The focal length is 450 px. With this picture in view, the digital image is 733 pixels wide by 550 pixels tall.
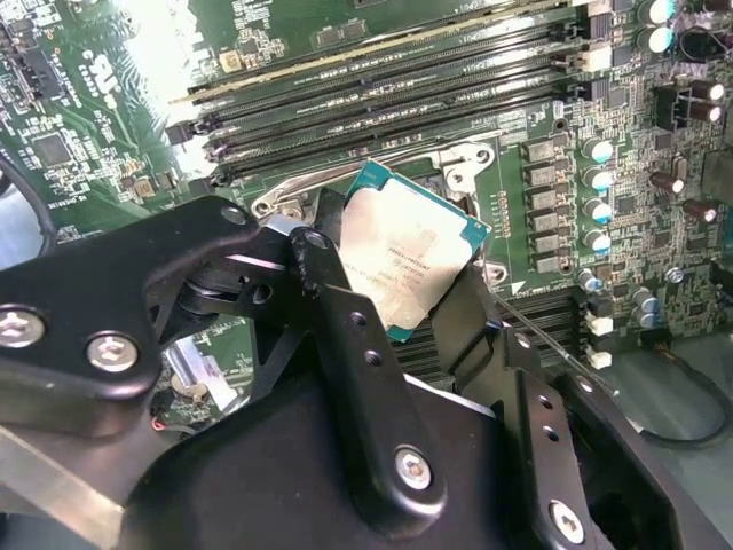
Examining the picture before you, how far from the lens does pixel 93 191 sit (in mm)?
191

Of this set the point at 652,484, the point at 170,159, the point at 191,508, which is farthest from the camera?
the point at 170,159

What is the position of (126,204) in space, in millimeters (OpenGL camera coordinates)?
(-103, 29, -194)

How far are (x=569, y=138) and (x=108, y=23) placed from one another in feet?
0.593

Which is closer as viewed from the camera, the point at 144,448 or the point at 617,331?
the point at 144,448

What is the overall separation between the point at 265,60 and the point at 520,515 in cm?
16.4

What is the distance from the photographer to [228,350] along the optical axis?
0.231 m

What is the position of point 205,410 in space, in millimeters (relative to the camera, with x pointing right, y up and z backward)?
(-88, -76, -250)

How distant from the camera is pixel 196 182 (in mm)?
190

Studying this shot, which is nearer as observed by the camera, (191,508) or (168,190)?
(191,508)

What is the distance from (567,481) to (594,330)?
150 mm

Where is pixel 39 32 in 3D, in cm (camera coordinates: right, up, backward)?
(-11.8, 8.7, -16.3)

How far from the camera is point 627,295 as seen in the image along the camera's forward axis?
0.719 ft

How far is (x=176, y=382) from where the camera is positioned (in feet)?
0.760

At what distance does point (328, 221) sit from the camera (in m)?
0.130

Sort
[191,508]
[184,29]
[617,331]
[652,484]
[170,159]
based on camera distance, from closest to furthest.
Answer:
[191,508], [652,484], [184,29], [170,159], [617,331]

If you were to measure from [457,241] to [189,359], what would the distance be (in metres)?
0.102

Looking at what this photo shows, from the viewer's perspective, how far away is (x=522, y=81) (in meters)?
0.171

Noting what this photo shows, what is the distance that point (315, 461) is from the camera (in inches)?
2.51

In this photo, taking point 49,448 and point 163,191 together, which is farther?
point 163,191

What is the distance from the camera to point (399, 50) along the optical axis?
16.6 cm

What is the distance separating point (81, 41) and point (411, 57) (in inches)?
4.78

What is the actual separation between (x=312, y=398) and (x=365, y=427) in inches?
0.50
